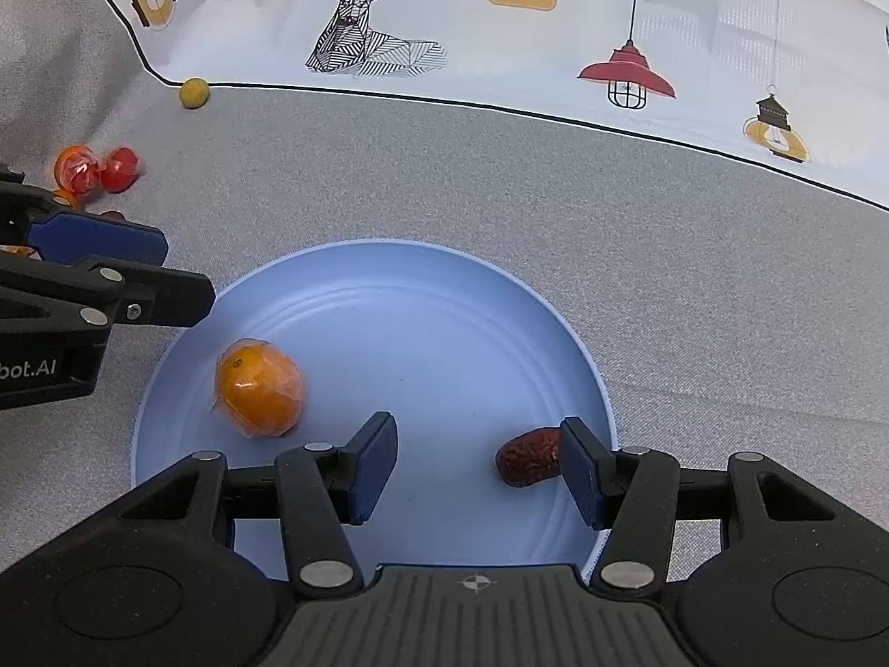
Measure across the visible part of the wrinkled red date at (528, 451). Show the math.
Physical size ≈ 2.0 cm
Edge pixels: (523, 434), (539, 482)
Apparent size = √((539 - 523)² + (482 - 434)²) = 51 px
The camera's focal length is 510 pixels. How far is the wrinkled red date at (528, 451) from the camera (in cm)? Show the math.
Distance from the camera = focal length × physical size / apparent size = 510 × 2.0 / 51 = 20.0 cm
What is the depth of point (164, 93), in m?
0.36
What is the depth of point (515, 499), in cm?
19.2
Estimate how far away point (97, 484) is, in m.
0.18
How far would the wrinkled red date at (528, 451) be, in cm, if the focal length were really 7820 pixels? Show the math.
Distance from the camera = focal length × physical size / apparent size = 7820 × 2.0 / 51 = 306.7 cm
